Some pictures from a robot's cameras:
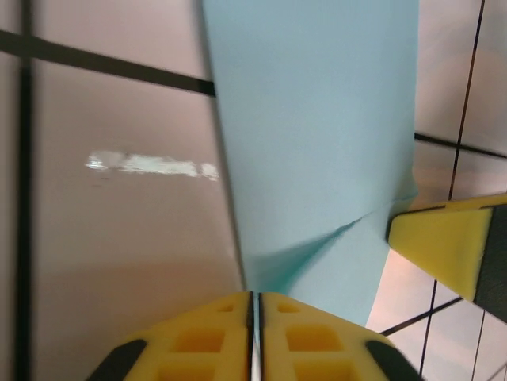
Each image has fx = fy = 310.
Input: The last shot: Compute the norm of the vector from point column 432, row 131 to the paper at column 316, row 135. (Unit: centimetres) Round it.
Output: 8
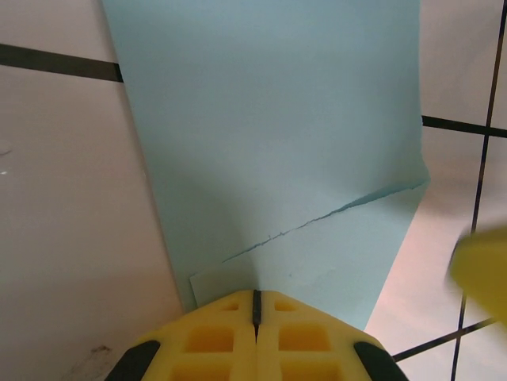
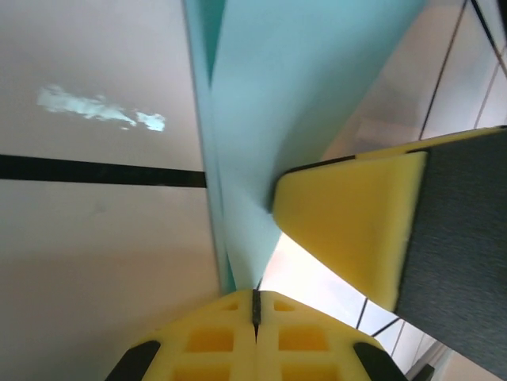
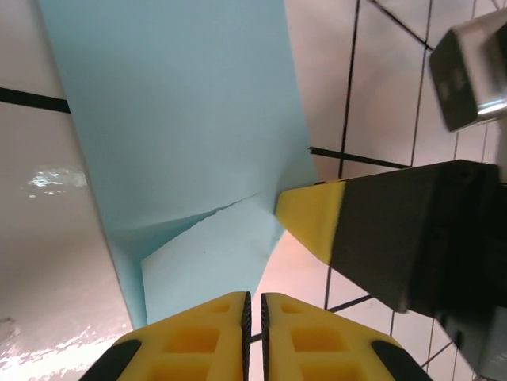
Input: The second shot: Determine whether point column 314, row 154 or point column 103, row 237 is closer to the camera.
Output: point column 103, row 237
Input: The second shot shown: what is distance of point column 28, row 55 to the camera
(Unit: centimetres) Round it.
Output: 6
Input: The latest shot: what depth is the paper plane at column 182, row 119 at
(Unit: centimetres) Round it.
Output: 12
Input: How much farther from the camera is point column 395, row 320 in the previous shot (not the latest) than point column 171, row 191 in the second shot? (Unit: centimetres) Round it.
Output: 16
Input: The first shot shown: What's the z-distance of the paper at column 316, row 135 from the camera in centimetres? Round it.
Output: 11
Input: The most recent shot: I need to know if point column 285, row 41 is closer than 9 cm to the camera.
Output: no
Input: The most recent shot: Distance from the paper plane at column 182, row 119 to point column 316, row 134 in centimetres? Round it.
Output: 8
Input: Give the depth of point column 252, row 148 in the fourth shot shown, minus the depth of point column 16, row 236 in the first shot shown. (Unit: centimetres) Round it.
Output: 8
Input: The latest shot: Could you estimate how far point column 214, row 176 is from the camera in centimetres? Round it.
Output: 13
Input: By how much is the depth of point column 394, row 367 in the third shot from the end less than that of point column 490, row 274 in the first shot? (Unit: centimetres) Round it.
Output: 5
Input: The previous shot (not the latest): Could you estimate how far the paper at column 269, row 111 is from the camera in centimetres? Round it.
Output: 8
